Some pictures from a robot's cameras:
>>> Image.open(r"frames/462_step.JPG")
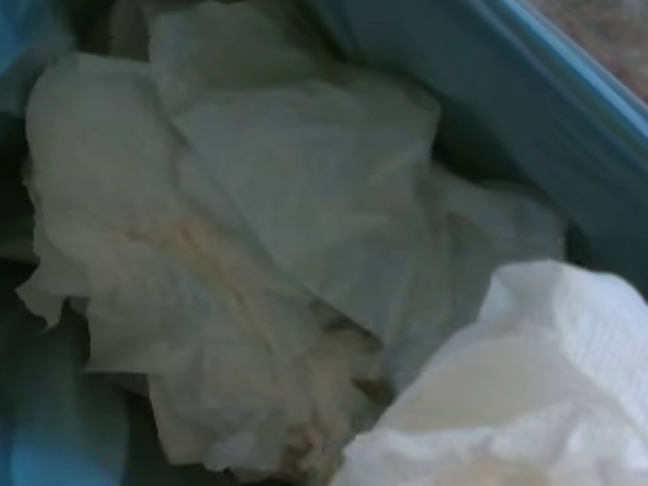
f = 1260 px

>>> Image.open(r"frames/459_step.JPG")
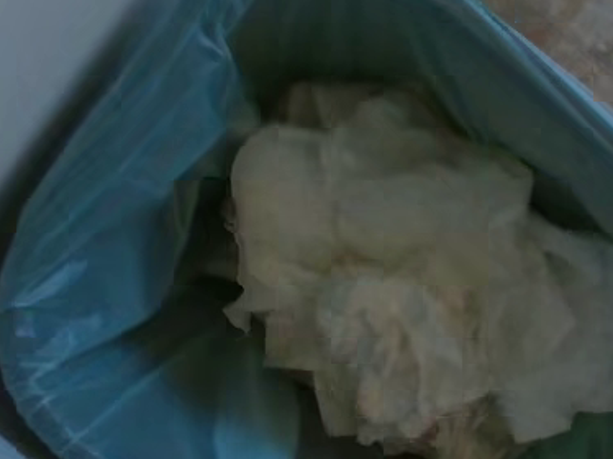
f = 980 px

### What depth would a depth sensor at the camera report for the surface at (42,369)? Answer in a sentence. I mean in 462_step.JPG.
The camera is 22.2 in from the surface at (42,369).

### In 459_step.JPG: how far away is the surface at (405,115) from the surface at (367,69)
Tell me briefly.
About 1.4 in apart.

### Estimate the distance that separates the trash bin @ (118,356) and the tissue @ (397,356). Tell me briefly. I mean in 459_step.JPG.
Just about 7.0 in.

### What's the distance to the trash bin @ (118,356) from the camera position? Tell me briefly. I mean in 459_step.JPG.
About 19.8 in from the camera.

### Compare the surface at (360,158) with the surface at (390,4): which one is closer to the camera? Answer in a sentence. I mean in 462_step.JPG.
The surface at (390,4) is closest.

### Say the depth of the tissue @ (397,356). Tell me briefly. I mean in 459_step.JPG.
Depth: 23.5 in.

